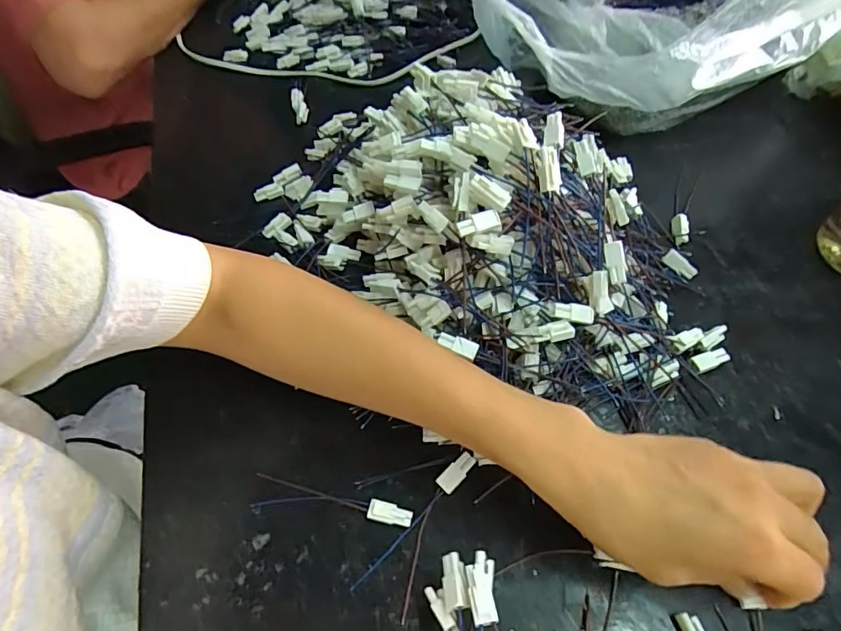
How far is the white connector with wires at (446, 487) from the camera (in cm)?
27.9
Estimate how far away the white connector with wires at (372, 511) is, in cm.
29.0
